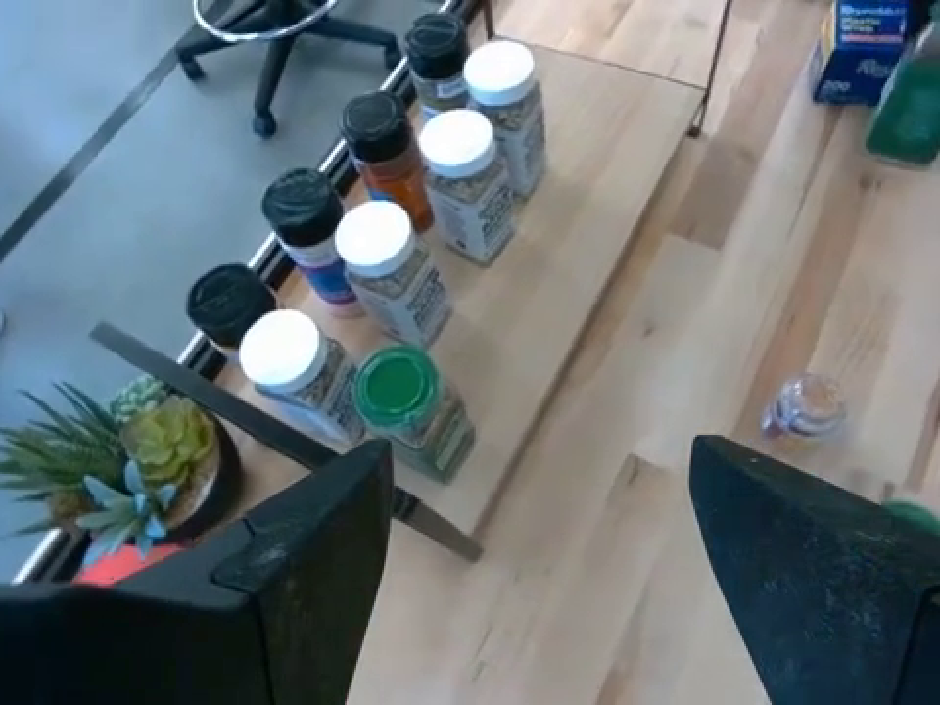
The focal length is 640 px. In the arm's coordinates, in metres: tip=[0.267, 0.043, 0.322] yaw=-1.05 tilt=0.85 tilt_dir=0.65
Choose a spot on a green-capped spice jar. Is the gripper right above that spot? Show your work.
Green-capped spice jar: pixel (410, 408)
Going straight down, the gripper lands at: (570, 633)
Offset right in the picture ≈ -0.069 m
Offset up in the picture ≈ 0.090 m
Picture right, in the arm's axes = (cos(yaw), sin(yaw)) = (cos(-1.05), sin(-1.05)) = (0.498, -0.867)
Picture up, in the arm's axes = (-sin(yaw), cos(yaw)) = (0.867, 0.498)
Move = offset right × picture right + offset up × picture up = -0.069 × (0.498, -0.867) + 0.090 × (0.867, 0.498) = (0.044, 0.105) m
New position = tip + move = (0.267, 0.043) + (0.044, 0.105) = (0.311, 0.148) m
Length of the move = √(0.044² + 0.105²) = 0.114 m
Lined up (within 0.02 m)? 0.114 ≥ 0.02, so no
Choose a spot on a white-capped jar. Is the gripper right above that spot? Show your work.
White-capped jar: pixel (467, 175)
Going straight down, the gripper lands at: (570, 633)
Offset right in the picture ≈ -0.042 m
Offset up in the picture ≈ 0.240 m
Picture right, in the arm's axes = (cos(yaw), sin(yaw)) = (cos(-1.05), sin(-1.05)) = (0.498, -0.867)
Picture up, in the arm's axes = (-sin(yaw), cos(yaw)) = (0.867, 0.498)
Move = offset right × picture right + offset up × picture up = -0.042 × (0.498, -0.867) + 0.240 × (0.867, 0.498) = (0.187, 0.156) m
New position = tip + move = (0.267, 0.043) + (0.187, 0.156) = (0.454, 0.199) m
Length of the move = √(0.187² + 0.156²) = 0.244 m
Lined up (within 0.02 m)? 0.244 ≥ 0.02, so no
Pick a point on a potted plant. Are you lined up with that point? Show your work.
Potted plant: pixel (128, 467)
Going straight down, the gripper lands at: (570, 633)
Offset right in the picture ≈ -0.261 m
Offset up in the picture ≈ 0.088 m
Picture right, in the arm's axes = (cos(yaw), sin(yaw)) = (cos(-1.05), sin(-1.05)) = (0.498, -0.867)
Picture up, in the arm's axes = (-sin(yaw), cos(yaw)) = (0.867, 0.498)
Move = offset right × picture right + offset up × picture up = -0.261 × (0.498, -0.867) + 0.088 × (0.867, 0.498) = (-0.054, 0.270) m
New position = tip + move = (0.267, 0.043) + (-0.054, 0.270) = (0.213, 0.313) m
Length of the move = √((-0.054)² + 0.270²) = 0.275 m
Lined up (within 0.02 m)? 0.275 ≥ 0.02, so no
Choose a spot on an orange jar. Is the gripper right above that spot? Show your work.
Orange jar: pixel (376, 128)
Going straight down, the gripper lands at: (570, 633)
Offset right in the picture ≈ -0.098 m
Offset up in the picture ≈ 0.278 m
Picture right, in the arm's axes = (cos(yaw), sin(yaw)) = (cos(-1.05), sin(-1.05)) = (0.498, -0.867)
Picture up, in the arm's axes = (-sin(yaw), cos(yaw)) = (0.867, 0.498)
Move = offset right × picture right + offset up × picture up = -0.098 × (0.498, -0.867) + 0.278 × (0.867, 0.498) = (0.192, 0.223) m
New position = tip + move = (0.267, 0.043) + (0.192, 0.223) = (0.459, 0.266) m
Length of the move = √(0.192² + 0.223²) = 0.294 m
Lined up (within 0.02 m)? 0.294 ≥ 0.02, so no
